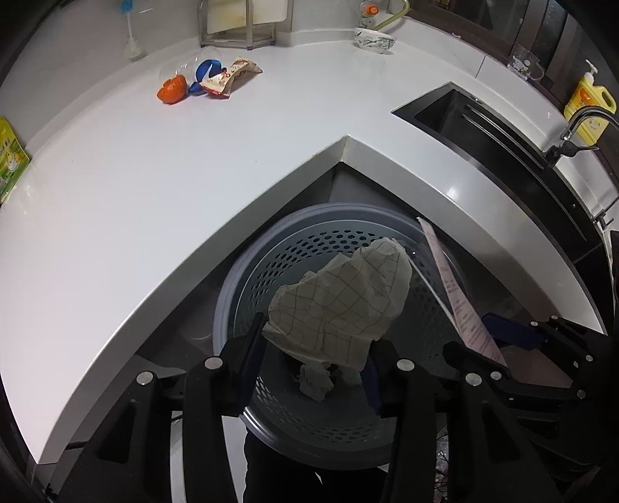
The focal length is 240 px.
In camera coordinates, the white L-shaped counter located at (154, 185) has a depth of 6.2 inches.
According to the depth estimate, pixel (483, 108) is 14.5 inches from the camera.
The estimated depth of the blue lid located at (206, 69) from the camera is 8.0 inches.
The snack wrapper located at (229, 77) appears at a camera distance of 8.4 inches.
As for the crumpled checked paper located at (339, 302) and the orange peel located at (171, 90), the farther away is the orange peel.
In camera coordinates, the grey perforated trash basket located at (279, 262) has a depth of 10.4 inches.
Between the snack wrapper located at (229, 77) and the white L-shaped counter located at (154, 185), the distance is 6.7 inches.
